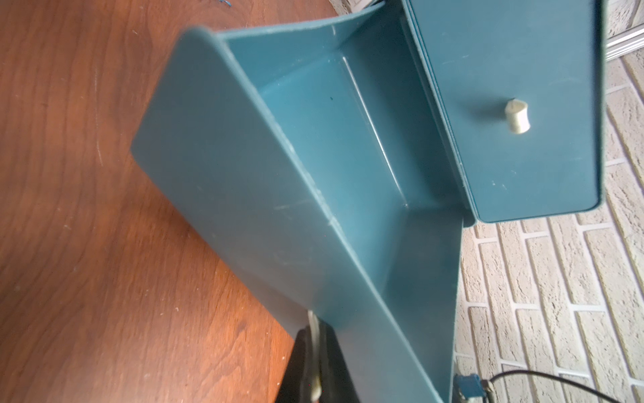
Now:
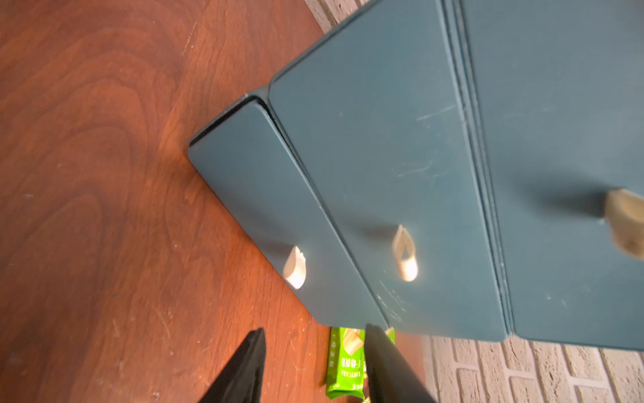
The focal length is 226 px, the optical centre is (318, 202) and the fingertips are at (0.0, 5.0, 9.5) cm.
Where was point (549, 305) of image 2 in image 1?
[496, 190]
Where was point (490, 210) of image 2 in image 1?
[447, 124]
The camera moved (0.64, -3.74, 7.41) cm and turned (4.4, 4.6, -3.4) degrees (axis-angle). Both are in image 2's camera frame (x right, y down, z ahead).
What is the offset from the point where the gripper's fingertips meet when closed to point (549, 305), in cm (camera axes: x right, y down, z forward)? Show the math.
In image 1: (496, 190)
Lens distortion: small
With the camera's turn undone = (496, 190) rotated by (-4.4, -4.6, 3.4) degrees = (468, 217)
Shift in y = 217 - 305 = -88 px
Pixels from centre = 217 - 202 = 15 px
Depth = (focal length × move down - pixels from centre × move ahead) / shift = (226 × (-3.74) - 15 × 7.41) / (-88) = (-845.24 - 111.15) / (-88) = -956.39 / (-88) = 10.9 cm
Right of the camera ≈ 11.2 cm
Down from the camera ≈ 4.7 cm
Offset = (right, down, depth) - fingertips = (11.2, 4.7, 10.9) - (0.0, 5.0, 9.5) = (11.2, -0.3, 1.4) cm
Between the fingers? no
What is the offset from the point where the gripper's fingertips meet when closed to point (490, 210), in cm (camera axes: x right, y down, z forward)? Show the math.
In image 1: (447, 124)
Lens distortion: small
With the camera's turn undone = (447, 124) rotated by (-4.4, -4.6, 3.4) degrees = (425, 152)
Shift in x = 425 - 490 = -65 px
Pixels from centre = 425 - 318 = 107 px
Depth = (focal length × move right - pixels from centre × move ahead) / shift = (226 × 0.64 - 107 × 7.41) / (-65) = (144.64 - 792.87) / (-65) = -648.23 / (-65) = 10.0 cm
Right of the camera = (x - centre x) × depth / focal length = (490 - 318) × 10.0 / 226 = 7.6 cm
Down from the camera = (y - centre y) × depth / focal length = (210 - 202) × 10.0 / 226 = 0.4 cm
Offset = (right, down, depth) - fingertips = (7.6, 0.4, 10.0) - (0.0, 5.0, 9.5) = (7.6, -4.6, 0.5) cm
Between the fingers? no
